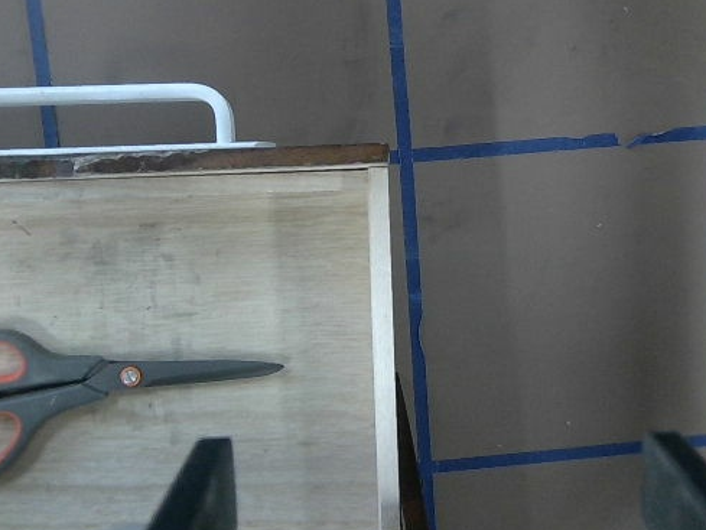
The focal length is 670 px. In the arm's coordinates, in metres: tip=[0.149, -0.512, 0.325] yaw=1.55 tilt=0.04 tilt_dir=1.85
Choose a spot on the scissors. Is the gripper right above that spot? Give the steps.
Scissors: pixel (44, 383)
Going straight down, the gripper lands at: (395, 294)
Offset right in the image ≈ -0.186 m
Offset up in the image ≈ -0.051 m
Image right, in the arm's axes = (cos(yaw), sin(yaw)) = (cos(1.55), sin(1.55)) = (0.021, 1.000)
Image up, in the arm's axes = (-sin(yaw), cos(yaw)) = (-1.000, 0.021)
Move = offset right * image right + offset up * image up = -0.186 * (0.021, 1.000) + (-0.051) * (-1.000, 0.021) = (0.047, -0.187) m
Goal = tip + move = (0.149, -0.512) + (0.047, -0.187) = (0.196, -0.699) m
Length of the move = sqrt(0.047^2 + (-0.187)^2) = 0.193 m
Lined up (within 0.02 m)? 0.193 >= 0.02, so no
